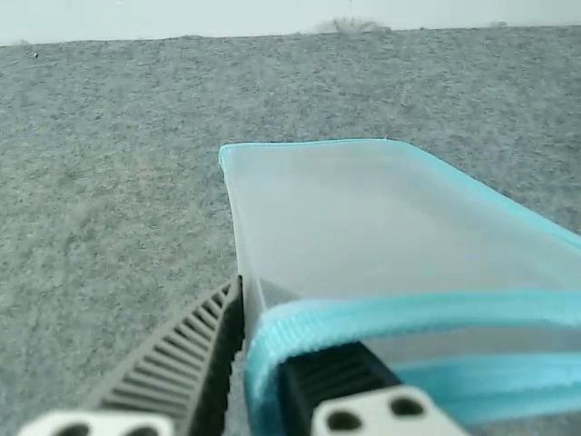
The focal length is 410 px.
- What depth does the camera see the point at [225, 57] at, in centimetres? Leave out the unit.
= 37.9
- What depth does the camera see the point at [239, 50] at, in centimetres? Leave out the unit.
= 38.7
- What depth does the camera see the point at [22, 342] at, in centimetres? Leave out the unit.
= 20.6
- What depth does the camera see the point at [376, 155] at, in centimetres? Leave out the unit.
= 26.7
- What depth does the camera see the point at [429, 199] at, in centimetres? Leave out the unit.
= 24.0
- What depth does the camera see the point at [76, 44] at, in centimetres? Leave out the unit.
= 40.2
